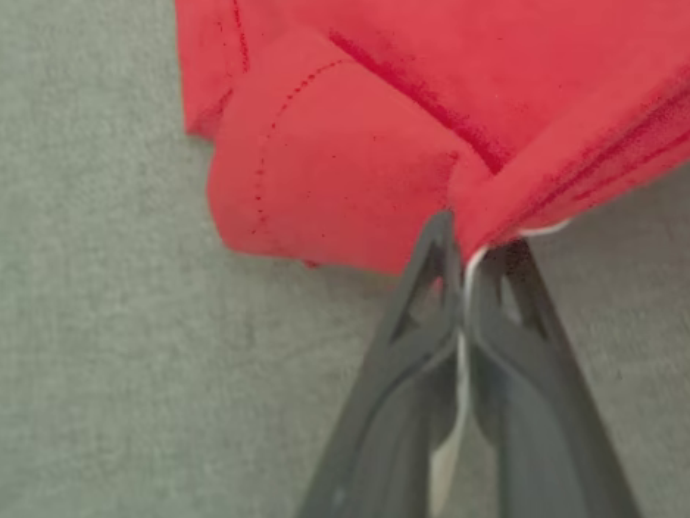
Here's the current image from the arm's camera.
Seen from the camera, the spot at pixel (52, 308) lies at a depth of 16.5 cm.
By my estimate, the spot at pixel (293, 168) is 13.6 cm from the camera.
The depth of the spot at pixel (172, 258) is 16.4 cm.
